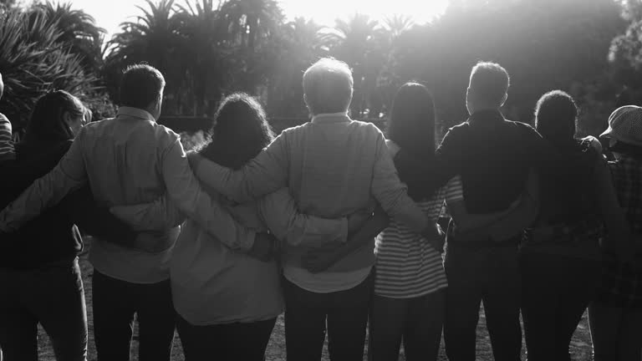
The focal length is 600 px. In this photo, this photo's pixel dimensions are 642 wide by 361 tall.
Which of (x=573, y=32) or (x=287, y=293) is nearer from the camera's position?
(x=287, y=293)

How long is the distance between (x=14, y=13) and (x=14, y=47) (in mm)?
814

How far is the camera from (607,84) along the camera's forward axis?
20.1 metres

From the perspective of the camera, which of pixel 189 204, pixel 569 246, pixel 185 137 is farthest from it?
pixel 185 137

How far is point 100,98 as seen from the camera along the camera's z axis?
12297mm

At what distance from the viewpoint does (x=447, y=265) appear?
324 cm

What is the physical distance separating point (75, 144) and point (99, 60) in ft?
127

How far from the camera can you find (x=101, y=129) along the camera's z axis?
113 inches

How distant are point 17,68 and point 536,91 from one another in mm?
27119

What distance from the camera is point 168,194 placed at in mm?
2902

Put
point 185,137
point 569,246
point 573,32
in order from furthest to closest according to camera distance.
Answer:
point 573,32, point 185,137, point 569,246

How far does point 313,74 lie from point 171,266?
44.9 inches

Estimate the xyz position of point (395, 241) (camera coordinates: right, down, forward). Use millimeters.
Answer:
(379, 311, 3043)

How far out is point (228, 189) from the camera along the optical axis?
9.13 ft

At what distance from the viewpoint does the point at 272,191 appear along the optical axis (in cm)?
286

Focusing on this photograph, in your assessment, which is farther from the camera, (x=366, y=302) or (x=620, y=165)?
(x=620, y=165)

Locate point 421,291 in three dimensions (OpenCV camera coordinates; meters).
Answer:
(0.50, 0.55, 3.00)

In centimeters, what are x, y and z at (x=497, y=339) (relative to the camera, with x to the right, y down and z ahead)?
(93, 84, 317)

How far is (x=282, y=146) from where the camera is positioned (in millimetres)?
2840

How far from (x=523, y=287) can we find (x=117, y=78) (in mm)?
36779

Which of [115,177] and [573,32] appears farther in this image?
[573,32]

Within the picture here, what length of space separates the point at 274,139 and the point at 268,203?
1.04 ft

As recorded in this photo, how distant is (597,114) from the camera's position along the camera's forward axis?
19828mm
